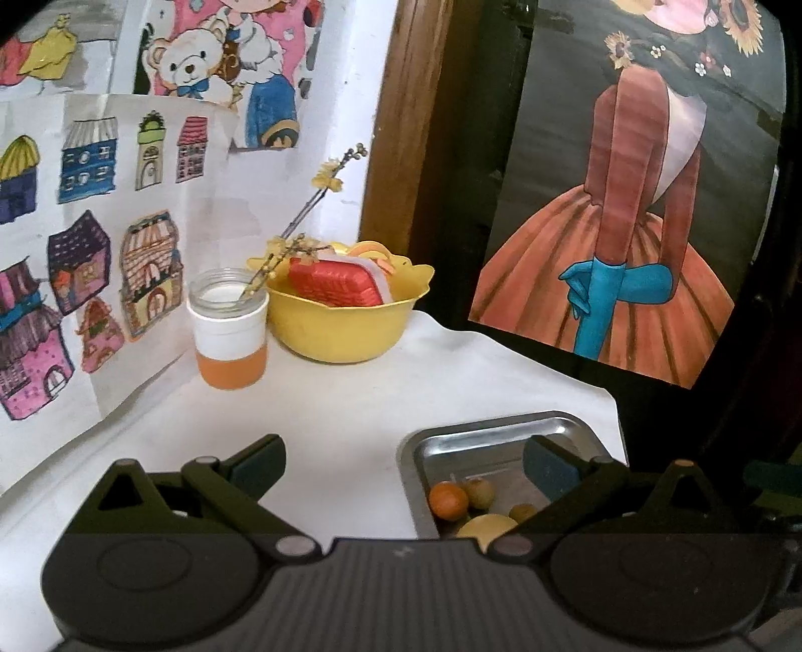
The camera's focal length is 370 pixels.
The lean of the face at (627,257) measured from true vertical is 1°.
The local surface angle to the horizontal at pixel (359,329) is 71°.
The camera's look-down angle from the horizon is 28°.
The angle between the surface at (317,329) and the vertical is 18°.
